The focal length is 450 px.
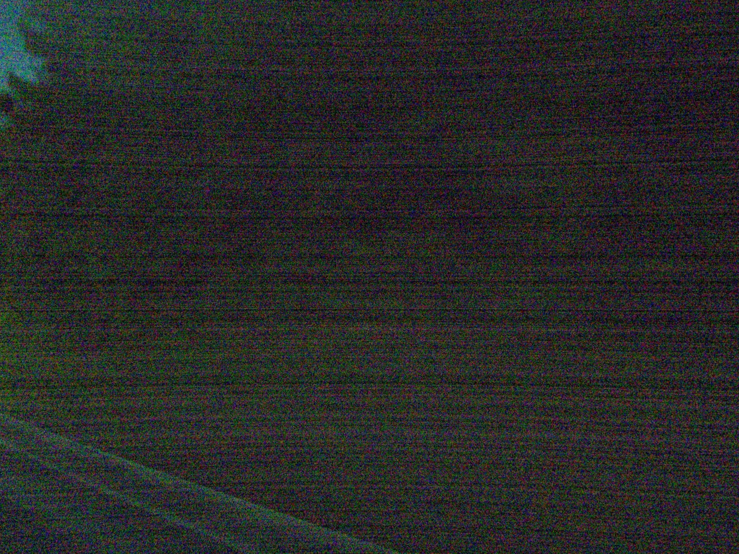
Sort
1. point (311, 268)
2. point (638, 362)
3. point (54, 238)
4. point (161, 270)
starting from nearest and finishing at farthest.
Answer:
1. point (638, 362)
2. point (311, 268)
3. point (161, 270)
4. point (54, 238)

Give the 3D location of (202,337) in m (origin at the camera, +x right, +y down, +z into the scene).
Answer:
(-3.85, 1.34, 10.28)

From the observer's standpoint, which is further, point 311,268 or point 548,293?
point 311,268

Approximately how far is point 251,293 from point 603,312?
6434 mm

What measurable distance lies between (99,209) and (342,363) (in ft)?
32.6

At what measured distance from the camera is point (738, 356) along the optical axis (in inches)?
207

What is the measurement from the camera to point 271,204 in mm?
9920

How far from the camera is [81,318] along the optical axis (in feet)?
52.0

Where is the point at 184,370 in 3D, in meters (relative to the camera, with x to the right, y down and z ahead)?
(-3.63, 1.76, 8.69)

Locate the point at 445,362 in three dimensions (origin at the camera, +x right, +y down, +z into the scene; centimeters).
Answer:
(107, 116, 645)

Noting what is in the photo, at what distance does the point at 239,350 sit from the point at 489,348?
486cm

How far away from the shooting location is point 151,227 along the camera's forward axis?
34.2 feet

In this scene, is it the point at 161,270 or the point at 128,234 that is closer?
the point at 161,270

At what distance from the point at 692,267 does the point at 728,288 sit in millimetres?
773

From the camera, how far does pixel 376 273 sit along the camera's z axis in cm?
808

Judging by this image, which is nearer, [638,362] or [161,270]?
[638,362]

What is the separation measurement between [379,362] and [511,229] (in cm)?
279

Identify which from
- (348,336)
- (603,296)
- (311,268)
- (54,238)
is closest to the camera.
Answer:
(603,296)

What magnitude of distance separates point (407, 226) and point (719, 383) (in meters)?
5.54

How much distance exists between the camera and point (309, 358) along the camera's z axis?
771 centimetres

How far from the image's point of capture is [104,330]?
14975 mm

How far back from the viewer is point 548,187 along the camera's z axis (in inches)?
232

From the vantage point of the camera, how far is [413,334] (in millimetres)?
7419
